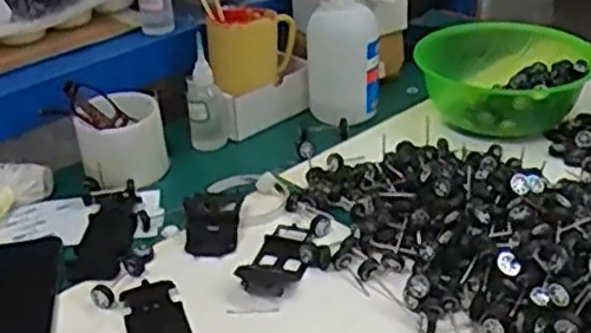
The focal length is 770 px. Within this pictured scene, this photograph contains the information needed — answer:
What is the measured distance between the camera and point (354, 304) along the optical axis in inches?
24.40

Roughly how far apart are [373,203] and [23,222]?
1.108 ft

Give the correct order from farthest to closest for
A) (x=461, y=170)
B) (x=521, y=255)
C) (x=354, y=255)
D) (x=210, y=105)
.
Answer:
(x=210, y=105) → (x=461, y=170) → (x=354, y=255) → (x=521, y=255)

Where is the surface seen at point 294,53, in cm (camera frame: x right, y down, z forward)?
(-0.1, -13.4, 92.0)

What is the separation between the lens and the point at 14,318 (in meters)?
0.610

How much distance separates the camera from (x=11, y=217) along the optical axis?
2.448 ft

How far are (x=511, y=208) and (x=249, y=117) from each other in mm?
353

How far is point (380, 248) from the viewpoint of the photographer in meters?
0.661

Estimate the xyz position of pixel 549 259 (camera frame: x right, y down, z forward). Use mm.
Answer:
(185, 68, 567)

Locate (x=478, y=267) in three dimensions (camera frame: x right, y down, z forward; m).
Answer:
(0.142, 0.078, 0.602)

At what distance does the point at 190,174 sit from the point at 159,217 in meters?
0.115

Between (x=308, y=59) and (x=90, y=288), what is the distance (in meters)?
0.385

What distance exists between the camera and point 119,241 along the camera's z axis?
701 mm

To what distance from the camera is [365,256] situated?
657mm

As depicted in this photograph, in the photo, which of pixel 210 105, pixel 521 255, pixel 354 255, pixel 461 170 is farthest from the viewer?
pixel 210 105

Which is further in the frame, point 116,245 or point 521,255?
point 116,245

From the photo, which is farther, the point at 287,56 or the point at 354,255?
the point at 287,56

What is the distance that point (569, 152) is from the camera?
0.801 m

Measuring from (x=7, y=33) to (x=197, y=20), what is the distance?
212 mm

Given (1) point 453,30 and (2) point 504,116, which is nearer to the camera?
(2) point 504,116

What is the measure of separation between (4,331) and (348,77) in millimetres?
460

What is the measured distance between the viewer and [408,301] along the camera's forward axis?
1.986 feet

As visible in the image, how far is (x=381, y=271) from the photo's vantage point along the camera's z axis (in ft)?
2.115
